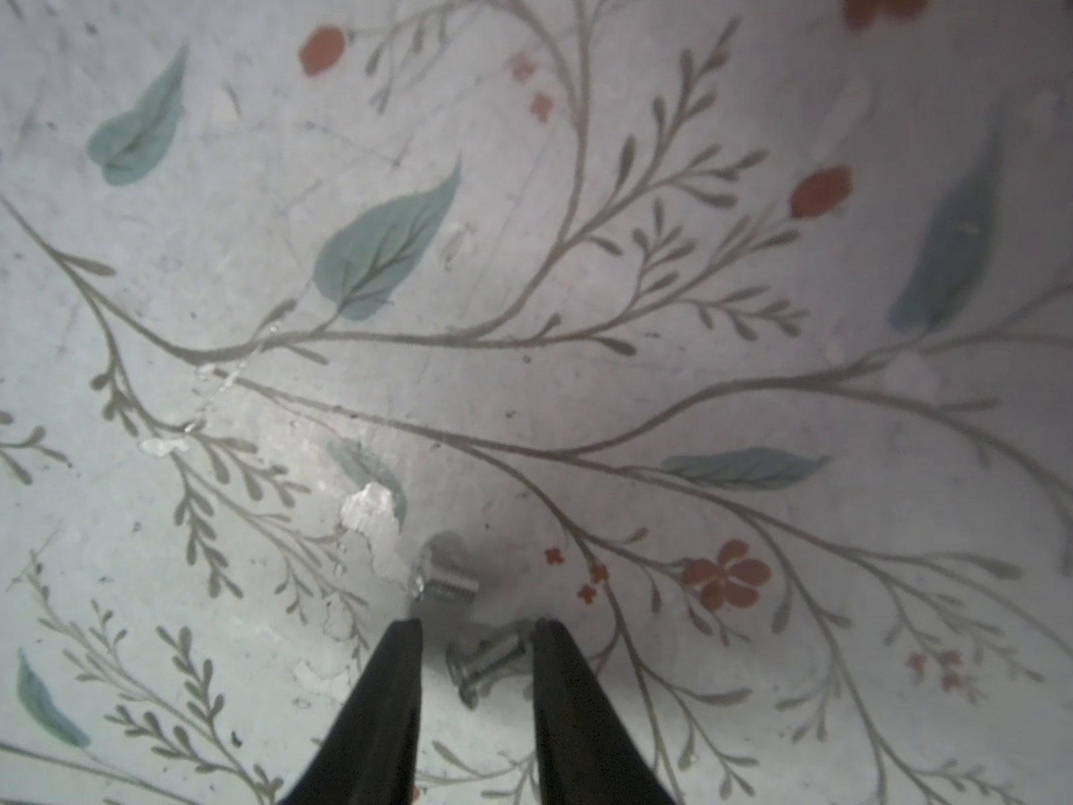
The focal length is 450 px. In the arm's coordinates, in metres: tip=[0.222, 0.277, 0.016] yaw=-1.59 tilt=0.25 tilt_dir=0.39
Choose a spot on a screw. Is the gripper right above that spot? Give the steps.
Screw: at (437, 580)
Spot straight below the gripper: (480, 633)
Error right in the picture ≈ -0.008 m
Error up in the picture ≈ 0.013 m
Picture right, in the arm's axes = (cos(yaw), sin(yaw)) = (cos(-1.59), sin(-1.59)) = (-0.019, -1.000)
Picture up, in the arm's axes = (-sin(yaw), cos(yaw)) = (1.000, -0.019)
Move = error right · picture right + error up · picture up = -0.008 · (-0.019, -1.000) + 0.013 · (1.000, -0.019) = (0.013, 0.008) m
New position = tip + move = (0.222, 0.277) + (0.013, 0.008) = (0.235, 0.285) m
Length of the move = √(0.013² + 0.008²) = 0.015 m
Lined up (within 0.02 m)? 0.015 < 0.02, so yes
